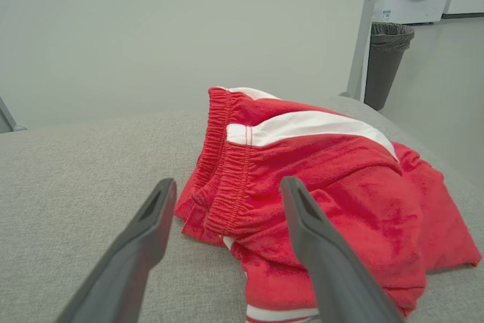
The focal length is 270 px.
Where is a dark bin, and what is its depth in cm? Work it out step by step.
Location: (379, 79)
Edge pixels: (385, 100), (393, 23)
Size in pixels = √((393 - 385)² + (100 - 23)²) = 77 px
Actual size ≈ 30.7 cm
Distance = focal length × actual size / size in pixels = 270 × 30.7 / 77 = 107.6 cm
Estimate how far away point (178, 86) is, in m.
0.675
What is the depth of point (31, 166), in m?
0.310
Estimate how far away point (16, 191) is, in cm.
27.2
